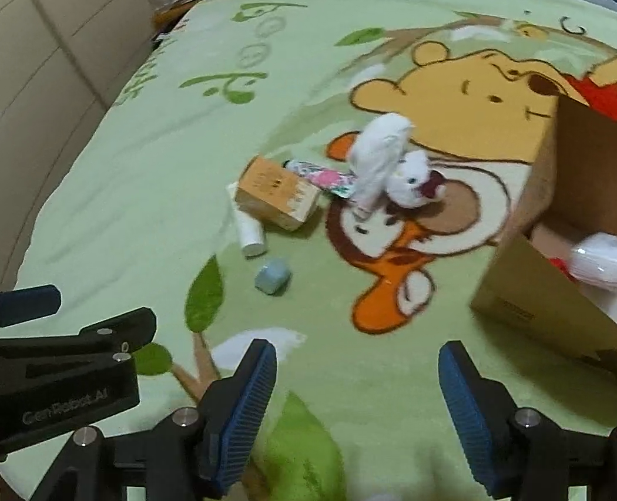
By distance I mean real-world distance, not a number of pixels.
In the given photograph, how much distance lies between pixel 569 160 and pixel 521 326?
6.26 inches

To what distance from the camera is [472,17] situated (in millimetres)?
544

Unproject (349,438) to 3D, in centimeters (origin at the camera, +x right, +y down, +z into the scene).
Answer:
(3.3, 16.7, 28.8)

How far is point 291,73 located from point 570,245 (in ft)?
1.66

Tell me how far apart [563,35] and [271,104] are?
1.908ft

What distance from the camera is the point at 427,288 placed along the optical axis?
0.34 m

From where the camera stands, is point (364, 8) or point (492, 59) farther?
point (364, 8)

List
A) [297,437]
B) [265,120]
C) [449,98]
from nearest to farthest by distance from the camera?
1. [297,437]
2. [449,98]
3. [265,120]

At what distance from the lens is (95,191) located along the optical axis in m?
0.55

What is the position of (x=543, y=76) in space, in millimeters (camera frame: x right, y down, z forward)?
(362, -281, 431)

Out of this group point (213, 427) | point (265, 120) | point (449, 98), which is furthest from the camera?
point (265, 120)

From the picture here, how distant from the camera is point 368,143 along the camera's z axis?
0.37 m

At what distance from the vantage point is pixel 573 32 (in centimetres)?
47.9

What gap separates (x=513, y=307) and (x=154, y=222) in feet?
1.48

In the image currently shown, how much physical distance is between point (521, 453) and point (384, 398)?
26.2 cm

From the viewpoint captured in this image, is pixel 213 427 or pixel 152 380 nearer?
pixel 213 427

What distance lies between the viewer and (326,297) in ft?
1.20

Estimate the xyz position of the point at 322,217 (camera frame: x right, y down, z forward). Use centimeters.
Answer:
(1.6, -3.9, 41.6)

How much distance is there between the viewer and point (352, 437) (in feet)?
0.94

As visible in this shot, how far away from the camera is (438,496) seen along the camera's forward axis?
9.44 inches

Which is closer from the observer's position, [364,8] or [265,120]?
[265,120]

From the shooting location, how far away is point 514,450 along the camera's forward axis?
5.7 cm

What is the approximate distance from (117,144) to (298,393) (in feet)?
1.84
